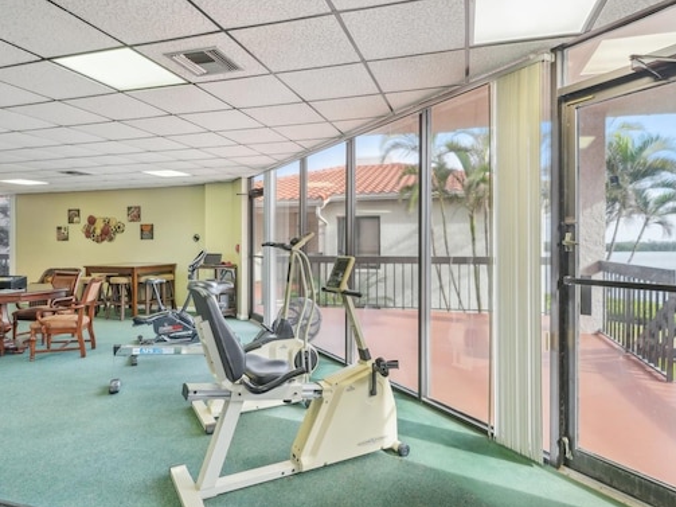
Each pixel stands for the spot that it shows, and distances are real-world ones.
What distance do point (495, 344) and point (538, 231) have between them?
805 millimetres

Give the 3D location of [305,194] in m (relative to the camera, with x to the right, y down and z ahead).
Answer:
(-0.45, -0.81, 5.44)

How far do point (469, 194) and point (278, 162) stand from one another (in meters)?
3.39

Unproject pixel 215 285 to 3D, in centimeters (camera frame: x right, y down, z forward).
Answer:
(-69, 18, 223)

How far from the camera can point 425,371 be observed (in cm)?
339

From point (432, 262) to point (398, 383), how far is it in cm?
122

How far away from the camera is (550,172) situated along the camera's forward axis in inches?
95.4

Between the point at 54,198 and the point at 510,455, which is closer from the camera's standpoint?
the point at 510,455

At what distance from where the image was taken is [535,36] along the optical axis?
220 centimetres

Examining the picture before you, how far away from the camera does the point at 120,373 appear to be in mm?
4157

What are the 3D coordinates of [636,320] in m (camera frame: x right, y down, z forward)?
(1.67, 0.38, 2.25)

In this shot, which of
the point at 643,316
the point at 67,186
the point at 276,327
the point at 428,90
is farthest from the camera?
the point at 67,186

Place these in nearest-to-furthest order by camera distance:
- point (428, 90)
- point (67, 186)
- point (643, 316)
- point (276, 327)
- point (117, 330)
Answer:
point (643, 316)
point (428, 90)
point (276, 327)
point (117, 330)
point (67, 186)

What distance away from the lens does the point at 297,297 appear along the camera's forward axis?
503 cm

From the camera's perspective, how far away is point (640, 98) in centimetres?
214

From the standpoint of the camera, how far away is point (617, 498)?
211 centimetres

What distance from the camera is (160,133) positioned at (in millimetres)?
4157

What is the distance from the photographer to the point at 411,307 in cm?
401

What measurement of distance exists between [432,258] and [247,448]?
2000 mm

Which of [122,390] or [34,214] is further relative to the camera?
[34,214]

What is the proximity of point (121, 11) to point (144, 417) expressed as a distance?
276 centimetres

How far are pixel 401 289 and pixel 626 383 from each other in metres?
2.10
